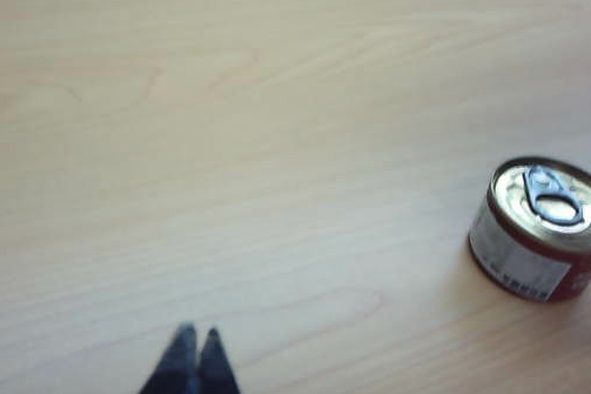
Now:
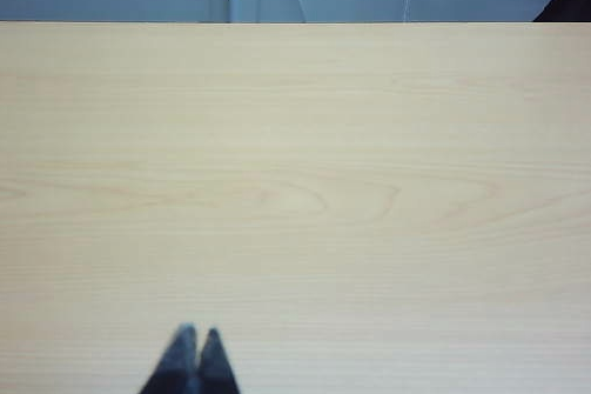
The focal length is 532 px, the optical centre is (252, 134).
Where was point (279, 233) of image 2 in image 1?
[21, 138]
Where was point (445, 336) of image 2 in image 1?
[199, 207]
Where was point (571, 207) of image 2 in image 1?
[326, 60]
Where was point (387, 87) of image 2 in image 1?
out of view
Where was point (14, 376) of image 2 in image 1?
out of view
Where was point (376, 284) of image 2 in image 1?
[131, 170]
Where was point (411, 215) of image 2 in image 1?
[173, 94]
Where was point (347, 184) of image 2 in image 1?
[105, 72]
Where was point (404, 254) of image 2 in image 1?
[163, 134]
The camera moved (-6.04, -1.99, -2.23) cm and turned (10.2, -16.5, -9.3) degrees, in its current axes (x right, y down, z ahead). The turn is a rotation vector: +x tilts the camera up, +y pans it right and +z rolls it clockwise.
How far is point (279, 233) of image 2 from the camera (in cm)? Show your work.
Match in image 1: (21, 138)
Lens distortion: small
With the camera's turn undone = (21, 138) rotated by (-10.2, 16.5, 9.3) degrees = (180, 207)
Shift in x = 180 - 279 = -99 px
Pixels from centre = 180 - 252 = -72 px
Depth = (focal length × move right - pixels from centre × move ahead) / shift = (532 × (-6.04) - (-72) × (-2.23)) / (-99) = (-3213.28 - 160.56) / (-99) = -3373.84 / (-99) = 34.1 cm
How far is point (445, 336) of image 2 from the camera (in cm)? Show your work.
Match in image 1: (199, 207)
Lens distortion: small
With the camera's turn undone = (199, 207) rotated by (-10.2, 16.5, 9.3) degrees = (334, 311)
Shift in x = 334 - 445 = -111 px
Pixels from centre = 334 - 252 = 82 px
Depth = (focal length × move right - pixels from centre × move ahead) / shift = (532 × (-6.04) - 82 × (-2.23)) / (-111) = (-3213.28 - (-182.86)) / (-111) = -3030.42 / (-111) = 27.3 cm
